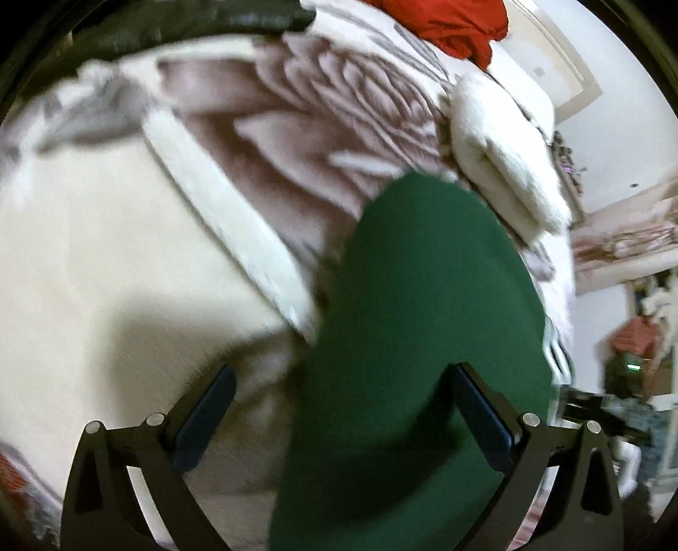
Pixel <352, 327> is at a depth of 11.8 cm.
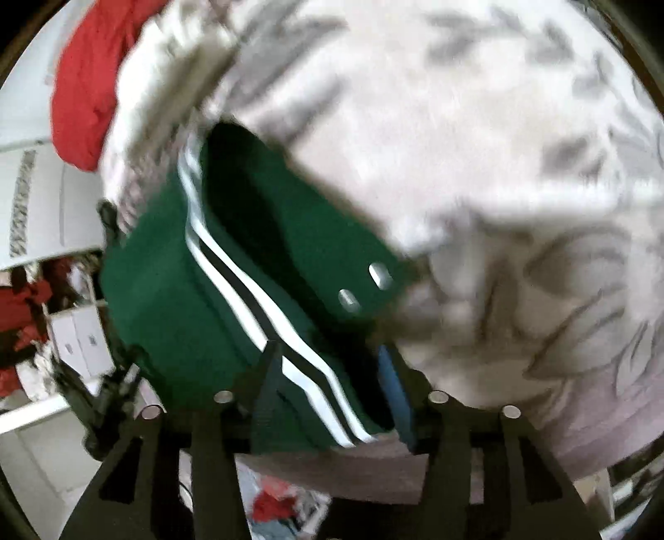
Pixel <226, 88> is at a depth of 26.1 cm.
